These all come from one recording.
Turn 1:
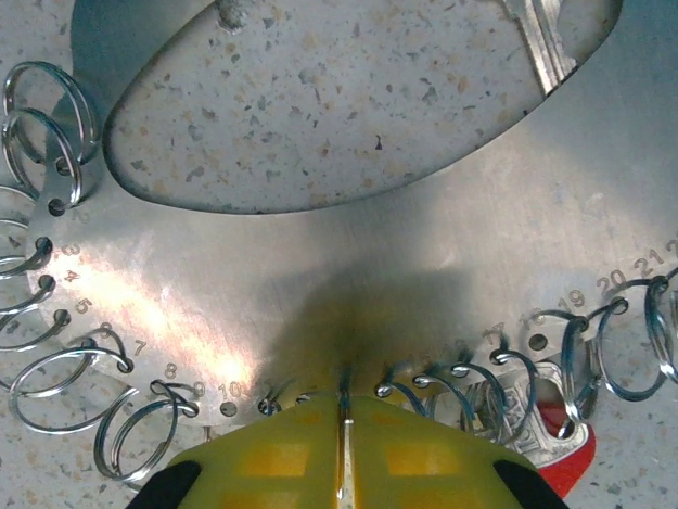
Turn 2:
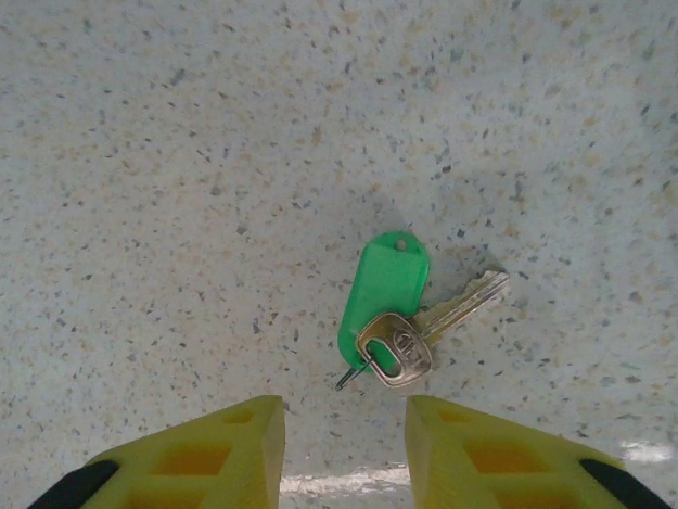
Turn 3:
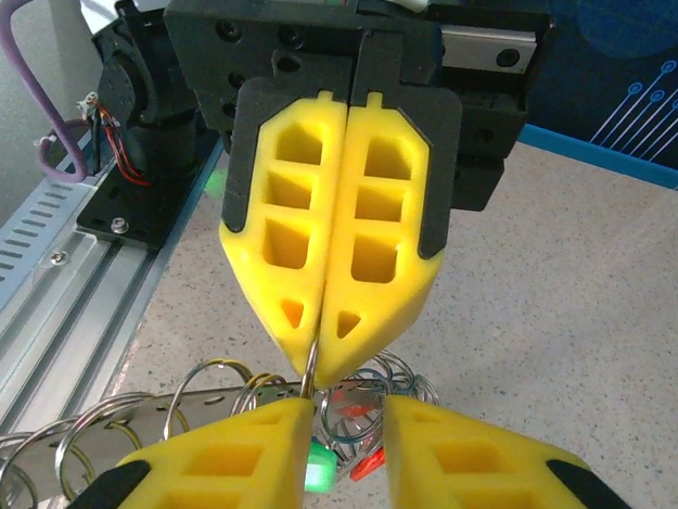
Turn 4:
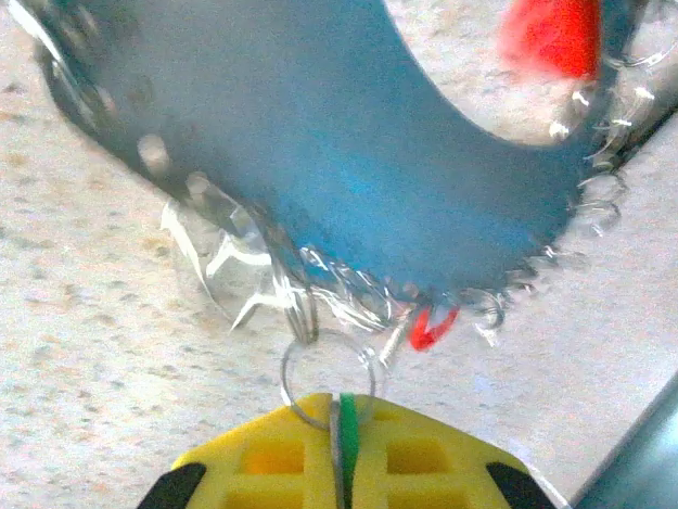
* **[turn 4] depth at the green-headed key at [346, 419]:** 0.076 meters
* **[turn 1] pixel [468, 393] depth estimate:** 0.103 meters
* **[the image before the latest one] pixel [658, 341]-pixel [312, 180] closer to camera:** pixel [312, 180]
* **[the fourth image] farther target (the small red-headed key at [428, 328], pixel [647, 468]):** pixel [647, 468]
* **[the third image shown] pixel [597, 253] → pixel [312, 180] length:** 0.513 meters
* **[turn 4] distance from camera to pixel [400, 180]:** 0.122 meters
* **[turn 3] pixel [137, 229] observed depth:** 0.351 meters
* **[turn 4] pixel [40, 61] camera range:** 0.073 meters
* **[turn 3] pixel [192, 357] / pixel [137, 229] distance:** 0.121 meters
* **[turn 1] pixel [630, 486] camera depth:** 0.107 meters
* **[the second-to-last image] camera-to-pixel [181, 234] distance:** 0.372 meters
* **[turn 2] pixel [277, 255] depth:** 0.152 meters
